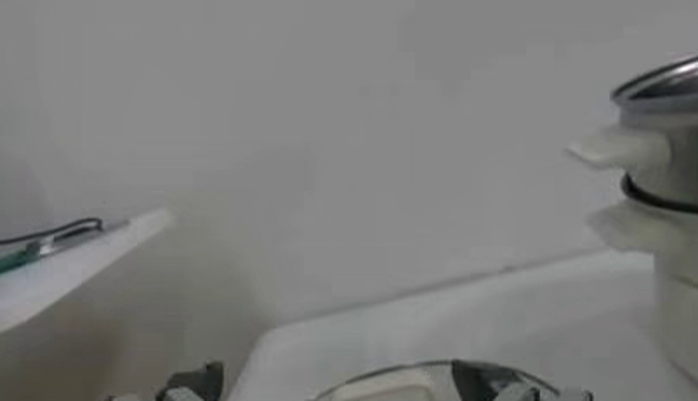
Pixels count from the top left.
depth from camera for point (599, 341)
In centimetres, please. A rough figure will do.

53 centimetres

Depth estimate for point (410, 106), please. In centimetres, please. A rough figure will do.

74 centimetres

Judging from the image, how far is point (599, 341) from point (374, 61), in centimetres? A rough figure will do.

41 centimetres

I need to know which of point (101, 372) and point (424, 330) is farther from the camera.

point (101, 372)

Camera-to-point (386, 273) range, in centimetres? A rough figure will do.

78 centimetres

Estimate how far from the lens point (374, 61) is. In centimetres, please. A rough figure will do.

73 centimetres

Tell me the distance from the viewpoint to point (565, 243). In centimetres, please. A rough figure will do.

75 centimetres

Can you estimate how far point (565, 243) is from point (386, 273), in centimetres? A rough figure will do.

23 centimetres

